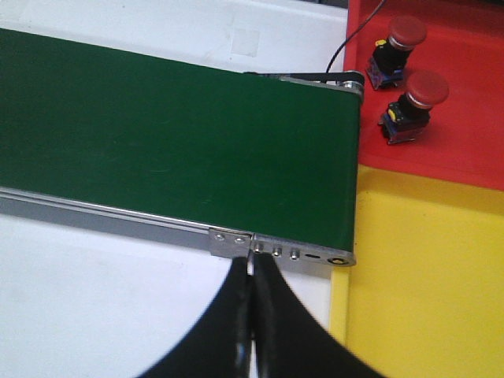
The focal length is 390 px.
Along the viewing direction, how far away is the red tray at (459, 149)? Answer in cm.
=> Around 42 cm.
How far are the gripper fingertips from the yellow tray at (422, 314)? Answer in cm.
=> Estimated at 28 cm.
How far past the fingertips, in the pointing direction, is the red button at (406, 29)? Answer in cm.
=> 32 cm.
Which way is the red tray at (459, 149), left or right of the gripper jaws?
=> Right, judging by the image.
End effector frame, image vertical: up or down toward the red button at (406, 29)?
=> Shift up, then it points at the red button at (406, 29).
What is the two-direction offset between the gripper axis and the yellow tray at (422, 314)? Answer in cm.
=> The in-plane displacement from the gripper axis to the yellow tray at (422, 314) amounts to 15 cm to the right and 16 cm down.
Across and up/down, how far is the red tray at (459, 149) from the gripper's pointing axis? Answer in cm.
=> The sideways and vertical offset from the gripper's axis to the red tray at (459, 149) is 22 cm to the right and 5 cm down.
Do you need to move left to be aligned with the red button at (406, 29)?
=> no
